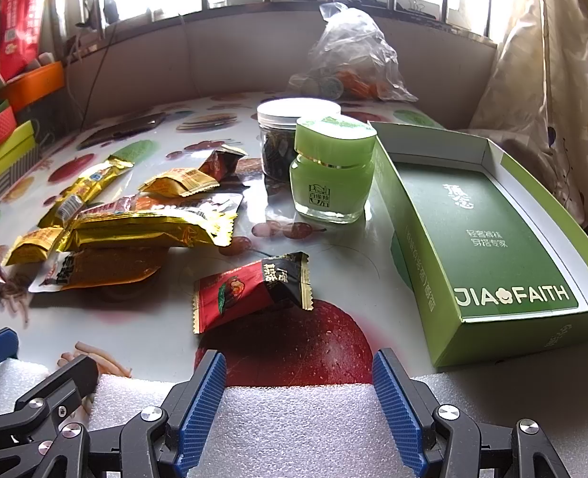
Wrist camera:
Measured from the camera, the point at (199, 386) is 3.3 inches away.
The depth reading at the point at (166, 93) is 23.2 inches.
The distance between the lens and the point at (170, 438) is 2.4 inches.
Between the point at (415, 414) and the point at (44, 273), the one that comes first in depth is the point at (415, 414).
